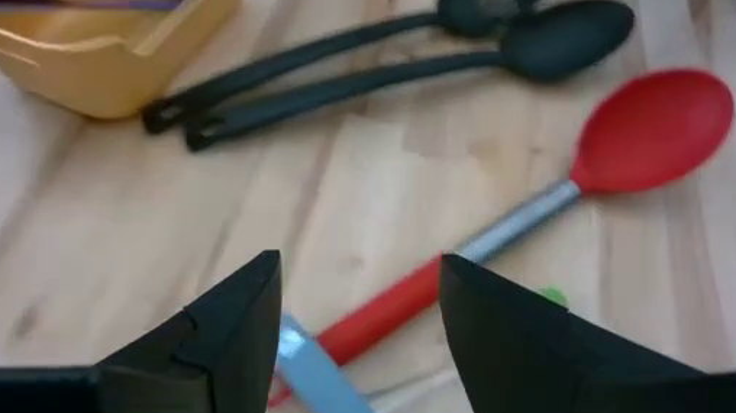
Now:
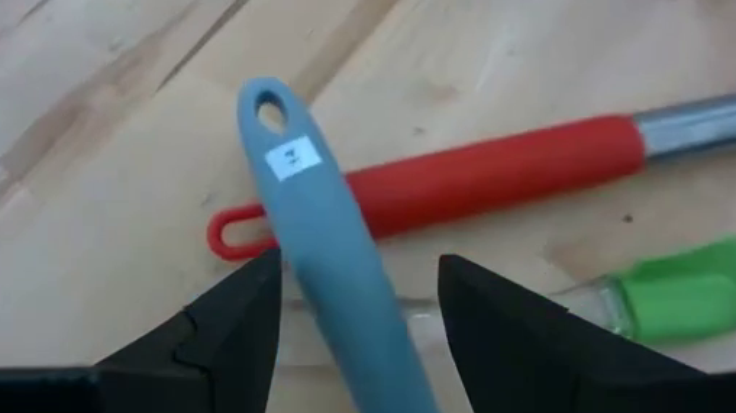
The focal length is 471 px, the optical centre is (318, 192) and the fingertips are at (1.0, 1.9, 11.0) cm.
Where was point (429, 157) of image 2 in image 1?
[358, 310]
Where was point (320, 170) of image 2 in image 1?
[305, 345]
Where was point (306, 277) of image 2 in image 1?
[309, 403]
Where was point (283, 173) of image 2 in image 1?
[286, 351]
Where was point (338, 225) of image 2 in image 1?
[320, 371]
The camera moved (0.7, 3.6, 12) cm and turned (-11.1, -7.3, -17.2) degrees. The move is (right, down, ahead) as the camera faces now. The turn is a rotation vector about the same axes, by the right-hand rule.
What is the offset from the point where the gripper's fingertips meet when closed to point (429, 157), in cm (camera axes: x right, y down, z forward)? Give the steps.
Same point in image 1: (358, 310)
Lens distortion: small
Without the rotation = (358, 310) rotated by (11.1, 7.3, 17.2) degrees = (394, 234)
Parallax in y = 234 − 157 = 77 px
Pixels from centre = 234 − 192 = 42 px
Depth = (focal length × move down − pixels from centre × move ahead) ÷ parallax = (471 × 3.6 − 42 × 12) ÷ 77 = (1695.6 − 504) ÷ 77 = 1191.6 ÷ 77 = 15.5 cm
Right of the camera = (x − centre x) × depth ÷ focal length = (429 − 318) × 15.5 ÷ 471 = 3.7 cm
Down from the camera = (y − centre y) × depth ÷ focal length = (157 − 192) × 15.5 ÷ 471 = -1.2 cm
Offset = (right, down, depth) − fingertips = (3.7, -1.2, 15.5) − (1.0, 1.9, 11.0) = (2.7, -3.1, 4.5) cm
Is that point where the fingertips would close? no
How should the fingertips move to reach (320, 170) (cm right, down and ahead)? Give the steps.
Same point in image 1: (305, 345)
Lens distortion: small
Without the rotation = (305, 345) rotated by (11.1, 7.3, 17.2) degrees = (334, 249)
Parallax in y = 249 − 170 = 79 px
Pixels from centre = 249 − 192 = 57 px
Depth = (focal length × move down − pixels from centre × move ahead) ÷ parallax = (471 × 3.6 − 57 × 12) ÷ 79 = (1695.6 − 684) ÷ 79 = 1011.6 ÷ 79 = 12.8 cm
Right of the camera = (x − centre x) × depth ÷ focal length = (320 − 318) × 12.8 ÷ 471 = 0.1 cm
Down from the camera = (y − centre y) × depth ÷ focal length = (170 − 192) × 12.8 ÷ 471 = -0.6 cm
Offset = (right, down, depth) − fingertips = (0.1, -0.6, 12.8) − (1.0, 1.9, 11.0) = (-0.9, -2.5, 1.8) cm
Is that point where the fingertips would close? no
